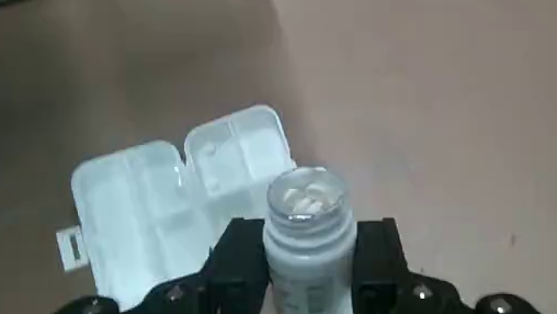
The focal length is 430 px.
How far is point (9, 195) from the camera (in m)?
0.315
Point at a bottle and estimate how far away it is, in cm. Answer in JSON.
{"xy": [310, 224], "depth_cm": 11.4}
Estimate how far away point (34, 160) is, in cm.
32.1
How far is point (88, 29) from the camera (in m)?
0.343
